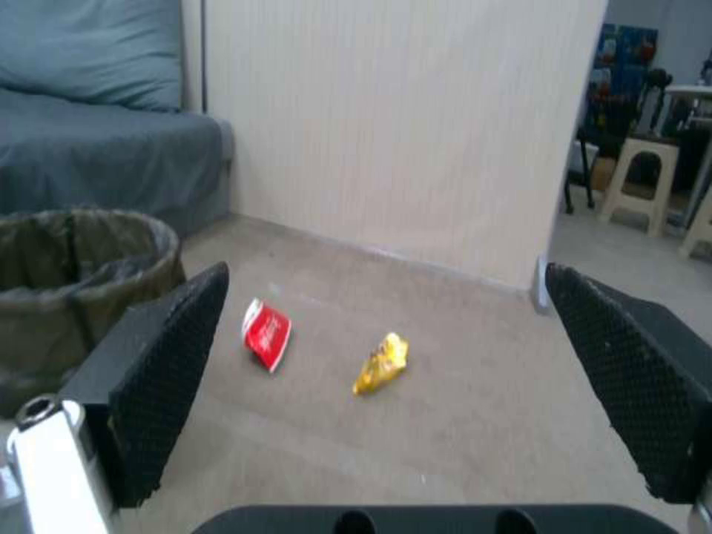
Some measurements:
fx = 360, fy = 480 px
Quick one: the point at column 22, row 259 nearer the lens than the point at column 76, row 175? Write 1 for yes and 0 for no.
1
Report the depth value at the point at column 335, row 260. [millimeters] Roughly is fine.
about 1259 mm
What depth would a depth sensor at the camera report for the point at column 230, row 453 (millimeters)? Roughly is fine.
about 575 mm
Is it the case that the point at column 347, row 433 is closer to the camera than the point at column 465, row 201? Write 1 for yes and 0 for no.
1
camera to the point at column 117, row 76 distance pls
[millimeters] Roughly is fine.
about 1173 mm
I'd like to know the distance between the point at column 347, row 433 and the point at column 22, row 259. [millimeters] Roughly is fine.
about 520 mm
